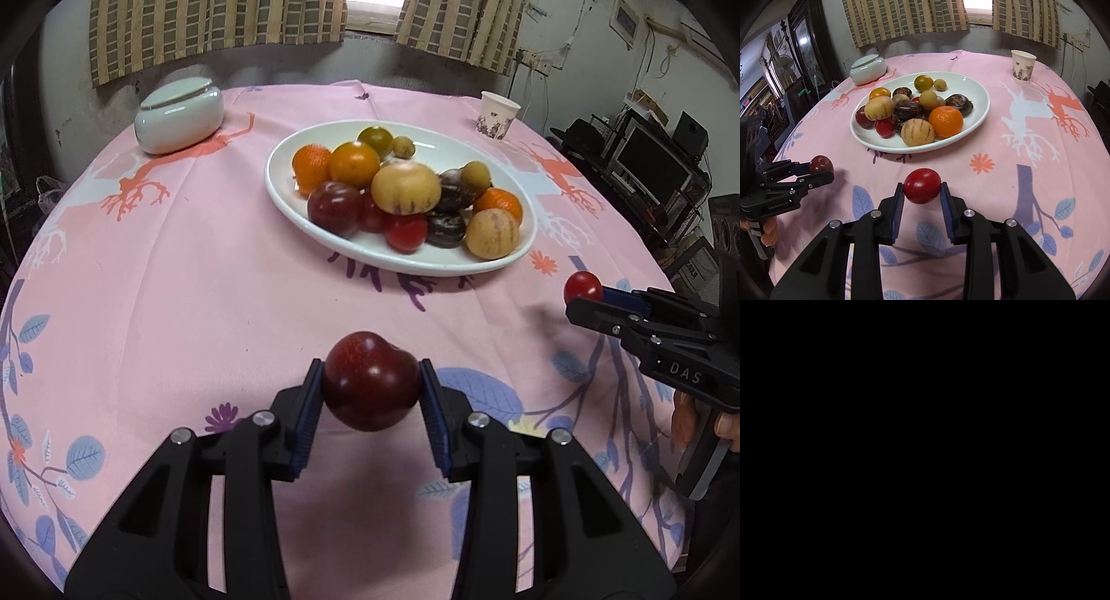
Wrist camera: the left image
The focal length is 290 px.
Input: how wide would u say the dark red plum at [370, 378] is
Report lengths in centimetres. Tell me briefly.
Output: The dark red plum at [370, 378] measures 3.7cm across.
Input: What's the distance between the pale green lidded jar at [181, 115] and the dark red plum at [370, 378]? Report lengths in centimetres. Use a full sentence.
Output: The dark red plum at [370, 378] lies at a distance from the pale green lidded jar at [181, 115] of about 37.6cm.
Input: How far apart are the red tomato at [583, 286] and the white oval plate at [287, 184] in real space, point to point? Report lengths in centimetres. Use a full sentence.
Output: The distance of the red tomato at [583, 286] from the white oval plate at [287, 184] is about 24.1cm.
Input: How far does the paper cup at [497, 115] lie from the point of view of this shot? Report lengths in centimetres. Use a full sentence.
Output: Along the camera's viewing axis, the paper cup at [497, 115] is 37.0cm out.
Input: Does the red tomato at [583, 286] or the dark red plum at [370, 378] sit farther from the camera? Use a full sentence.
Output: Out of the red tomato at [583, 286] and the dark red plum at [370, 378], the one further from the camera is the red tomato.
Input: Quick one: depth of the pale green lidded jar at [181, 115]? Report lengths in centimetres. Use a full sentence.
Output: The estimated depth of the pale green lidded jar at [181, 115] from the camera is 24.3cm.
